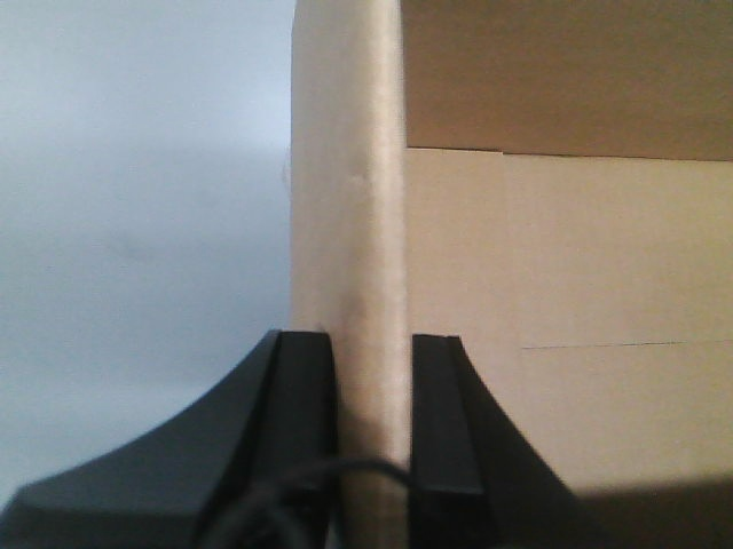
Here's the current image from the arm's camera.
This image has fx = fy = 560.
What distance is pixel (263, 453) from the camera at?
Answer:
I'd say 7.9 centimetres.
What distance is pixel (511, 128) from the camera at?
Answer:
I'd say 32.3 centimetres.
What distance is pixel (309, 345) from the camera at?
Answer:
I'd say 10.3 centimetres.
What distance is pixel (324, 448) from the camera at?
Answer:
I'd say 8.1 centimetres.
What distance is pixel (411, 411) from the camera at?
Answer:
I'd say 8.5 centimetres.
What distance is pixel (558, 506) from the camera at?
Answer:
I'd say 6.7 centimetres.
